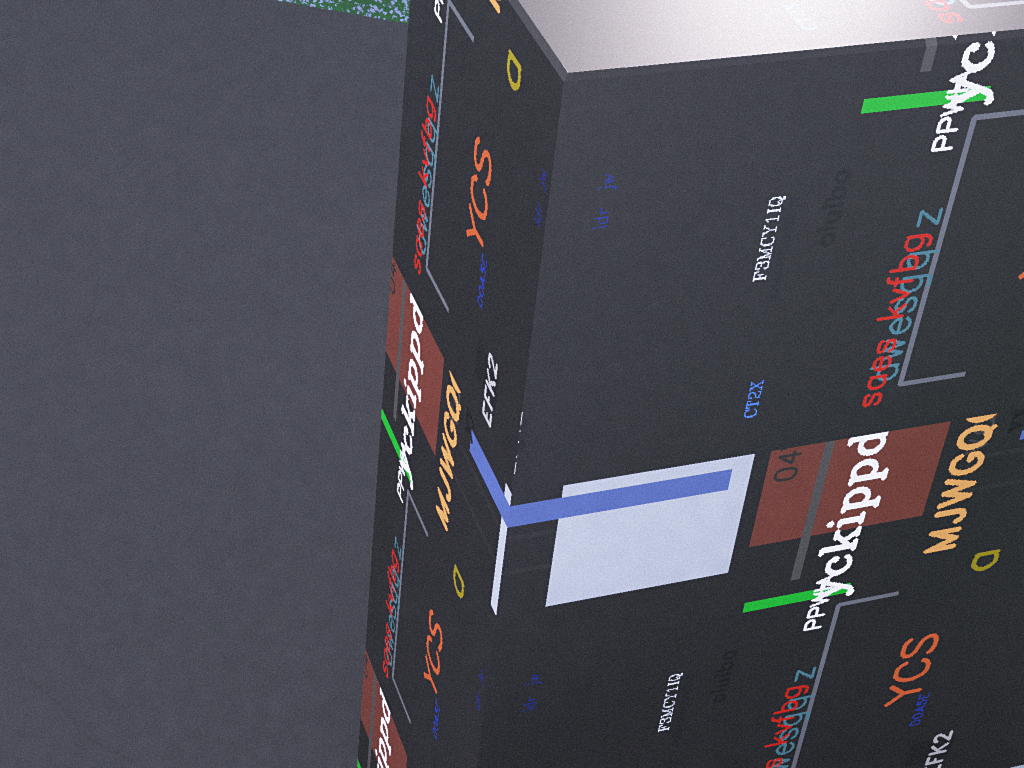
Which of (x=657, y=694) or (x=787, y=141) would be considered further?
(x=657, y=694)

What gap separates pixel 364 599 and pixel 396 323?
0.169 m

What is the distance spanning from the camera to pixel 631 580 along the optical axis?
315 mm

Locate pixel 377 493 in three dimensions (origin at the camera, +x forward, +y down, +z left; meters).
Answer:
(0.370, 0.020, 0.025)

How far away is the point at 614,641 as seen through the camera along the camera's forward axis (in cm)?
32.3

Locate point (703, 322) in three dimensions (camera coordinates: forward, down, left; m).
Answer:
(0.284, -0.009, -0.027)

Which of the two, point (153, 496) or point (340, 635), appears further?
point (153, 496)

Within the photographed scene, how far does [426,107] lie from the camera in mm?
306

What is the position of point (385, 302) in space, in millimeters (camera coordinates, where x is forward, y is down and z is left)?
(593, -24, 38)

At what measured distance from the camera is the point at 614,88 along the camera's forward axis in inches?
9.95

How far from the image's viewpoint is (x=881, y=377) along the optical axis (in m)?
0.304

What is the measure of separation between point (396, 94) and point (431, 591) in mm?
369

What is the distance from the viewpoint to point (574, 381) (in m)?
0.283

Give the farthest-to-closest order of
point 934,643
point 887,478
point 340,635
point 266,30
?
point 266,30 > point 340,635 > point 934,643 > point 887,478

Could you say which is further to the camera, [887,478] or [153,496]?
[153,496]

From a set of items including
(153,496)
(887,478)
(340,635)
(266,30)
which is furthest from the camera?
(266,30)

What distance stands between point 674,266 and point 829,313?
30 millimetres

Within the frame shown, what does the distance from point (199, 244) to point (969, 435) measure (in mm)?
337

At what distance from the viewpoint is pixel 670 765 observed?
35.0 centimetres

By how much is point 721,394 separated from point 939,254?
0.124ft

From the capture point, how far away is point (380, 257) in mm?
610

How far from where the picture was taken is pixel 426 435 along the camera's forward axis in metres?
0.333

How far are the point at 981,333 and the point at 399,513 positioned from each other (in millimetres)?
110
